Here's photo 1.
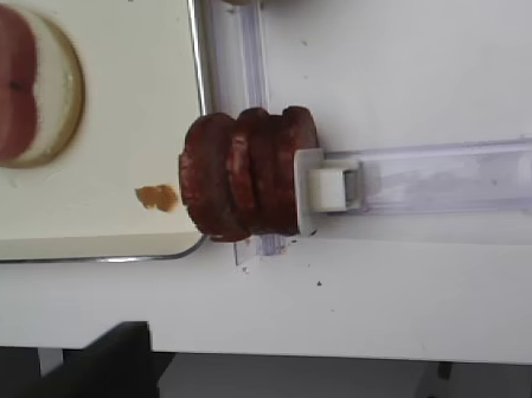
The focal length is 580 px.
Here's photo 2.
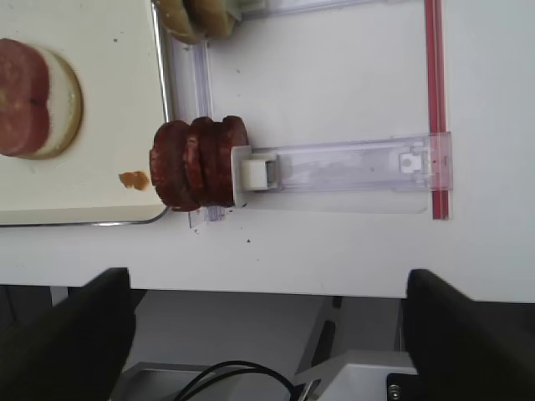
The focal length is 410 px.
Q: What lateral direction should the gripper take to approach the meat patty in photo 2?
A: Left
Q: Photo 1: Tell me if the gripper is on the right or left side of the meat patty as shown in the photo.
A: Right
